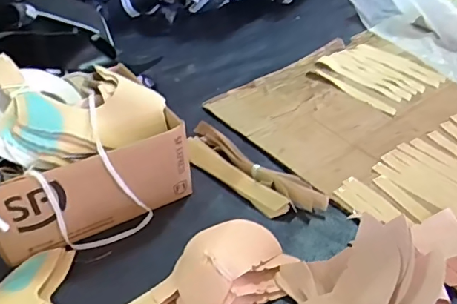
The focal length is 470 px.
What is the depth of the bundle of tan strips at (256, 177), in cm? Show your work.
Opposite edges: (190, 137), (320, 214)
Actual size ~ 18.6 cm
Apparent size = sqrt((320 - 190)**2 + (214 - 137)**2) = 151 px
Distance = focal length * actual size / apparent size = 470 * 18.6 / 151 = 57.9 cm
